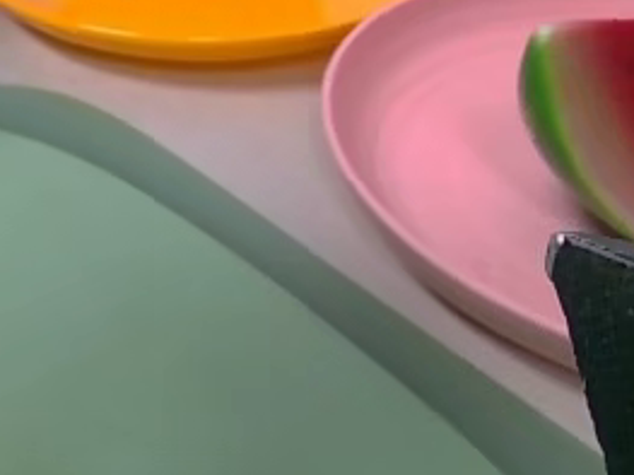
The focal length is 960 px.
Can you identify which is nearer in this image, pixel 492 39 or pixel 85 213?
pixel 85 213

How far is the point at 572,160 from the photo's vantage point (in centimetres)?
24.1

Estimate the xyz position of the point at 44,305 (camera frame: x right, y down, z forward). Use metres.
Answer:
(-0.068, 0.017, 0.233)

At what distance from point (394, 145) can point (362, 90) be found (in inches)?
0.89

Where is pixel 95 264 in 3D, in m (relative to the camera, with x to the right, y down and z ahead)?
(-0.058, 0.007, 0.245)

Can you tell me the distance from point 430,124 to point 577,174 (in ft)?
0.20

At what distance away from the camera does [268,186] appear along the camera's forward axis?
278mm

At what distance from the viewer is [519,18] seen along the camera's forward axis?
1.104 feet

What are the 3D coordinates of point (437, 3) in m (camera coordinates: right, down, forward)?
(0.038, -0.077, 0.322)

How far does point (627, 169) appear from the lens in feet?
0.81

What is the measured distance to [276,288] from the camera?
244 millimetres

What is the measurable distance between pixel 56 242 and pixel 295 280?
65mm

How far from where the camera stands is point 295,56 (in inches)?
12.91

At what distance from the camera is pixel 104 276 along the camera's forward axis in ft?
0.79

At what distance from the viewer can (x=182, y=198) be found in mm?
269

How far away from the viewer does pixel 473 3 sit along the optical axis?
1.083 ft

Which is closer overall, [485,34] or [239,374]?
[239,374]

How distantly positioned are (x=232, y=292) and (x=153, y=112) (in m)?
0.09

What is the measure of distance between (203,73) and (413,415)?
0.15 metres

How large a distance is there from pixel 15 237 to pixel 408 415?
0.373ft
